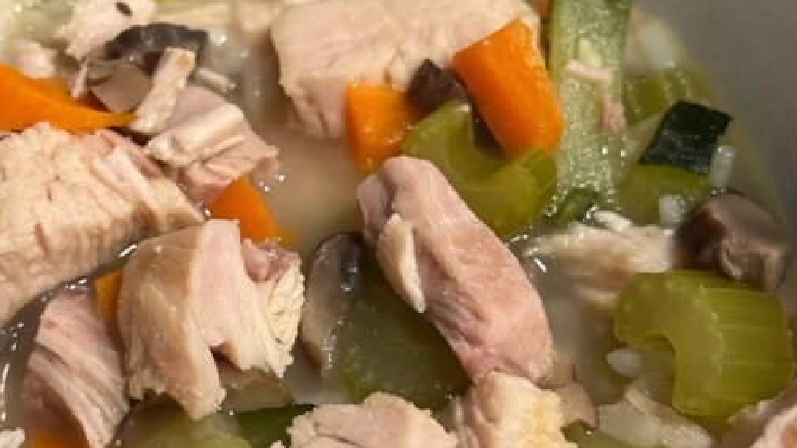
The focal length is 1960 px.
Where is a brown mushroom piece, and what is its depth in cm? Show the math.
Position in the image: (329, 296)
Edges: (321, 374), (343, 234)
Apparent size = √((343 - 321)² + (374 - 234)²) = 142 px
Physical size ≈ 1.7 cm
Distance = focal length · physical size / apparent size = 1960 · 1.7 / 142 = 23.5 cm
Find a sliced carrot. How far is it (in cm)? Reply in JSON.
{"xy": [32, 104], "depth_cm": 25.2}
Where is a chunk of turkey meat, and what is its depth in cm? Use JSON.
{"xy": [15, 229], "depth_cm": 23.6}
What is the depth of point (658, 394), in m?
0.234
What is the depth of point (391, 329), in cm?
23.7
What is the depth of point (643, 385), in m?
0.236
